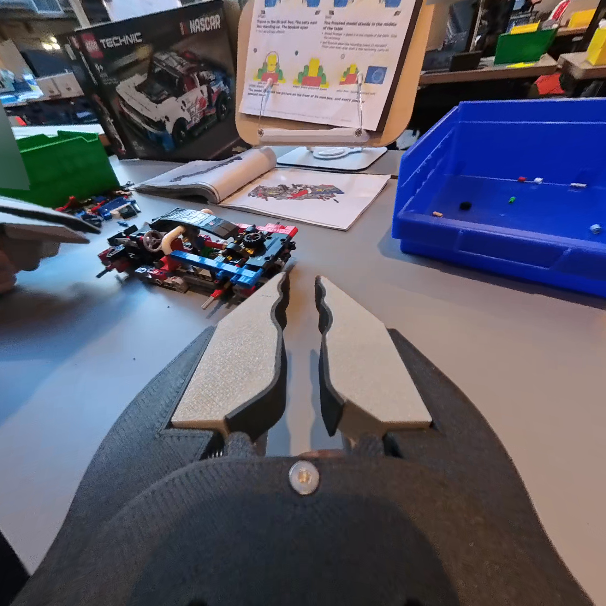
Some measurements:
Distance of the surface at (134, 339) from the lens? Report lengths in mm. 243
The surface at (312, 87) — depth? Report lengths in mm. 452
If I'm looking through this camera, how far away is the surface at (50, 234)? Report lengths in mm. 274
Which is the far one, the surface at (35, 218) or the surface at (439, 88)? surface at (439, 88)
